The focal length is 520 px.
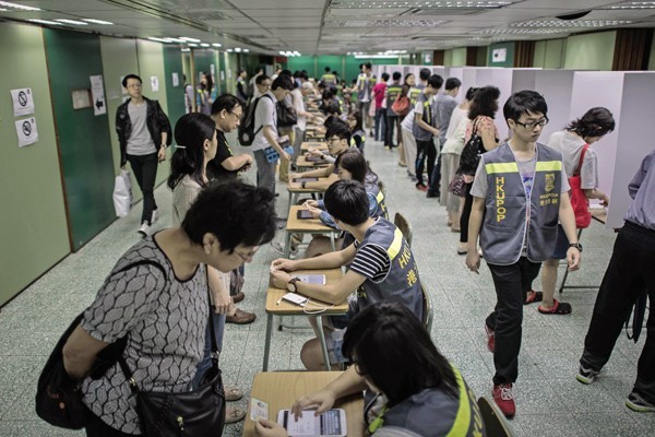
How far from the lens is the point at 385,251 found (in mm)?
2230

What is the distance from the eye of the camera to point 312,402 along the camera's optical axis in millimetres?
1692

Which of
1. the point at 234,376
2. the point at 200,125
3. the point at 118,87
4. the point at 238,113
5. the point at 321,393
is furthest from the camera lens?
the point at 118,87

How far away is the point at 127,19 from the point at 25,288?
2.42 metres

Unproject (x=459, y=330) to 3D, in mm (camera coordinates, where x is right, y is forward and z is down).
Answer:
(940, 3746, 800)

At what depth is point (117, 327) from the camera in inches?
54.2

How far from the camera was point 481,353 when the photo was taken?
3.45m

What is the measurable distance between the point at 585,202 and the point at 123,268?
3.41 meters

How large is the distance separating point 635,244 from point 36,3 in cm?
374

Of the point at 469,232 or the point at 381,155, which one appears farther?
the point at 381,155

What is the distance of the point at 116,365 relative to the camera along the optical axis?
1.48 m

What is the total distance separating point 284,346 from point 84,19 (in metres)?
3.08

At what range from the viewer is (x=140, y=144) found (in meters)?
5.67

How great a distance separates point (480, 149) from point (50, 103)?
3933mm

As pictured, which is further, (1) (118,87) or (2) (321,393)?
(1) (118,87)

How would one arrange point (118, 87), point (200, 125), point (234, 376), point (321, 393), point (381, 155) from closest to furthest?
point (321, 393), point (200, 125), point (234, 376), point (118, 87), point (381, 155)

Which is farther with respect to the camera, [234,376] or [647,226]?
[234,376]

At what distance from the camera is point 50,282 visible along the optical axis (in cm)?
458

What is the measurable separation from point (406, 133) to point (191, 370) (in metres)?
7.19

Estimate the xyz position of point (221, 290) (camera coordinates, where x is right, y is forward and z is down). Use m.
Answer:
(-0.48, 2.38, 0.32)

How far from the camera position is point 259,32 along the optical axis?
6934mm

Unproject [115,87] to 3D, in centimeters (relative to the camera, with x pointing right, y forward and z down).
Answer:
(-259, 639, -159)

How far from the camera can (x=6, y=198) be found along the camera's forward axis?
418 centimetres
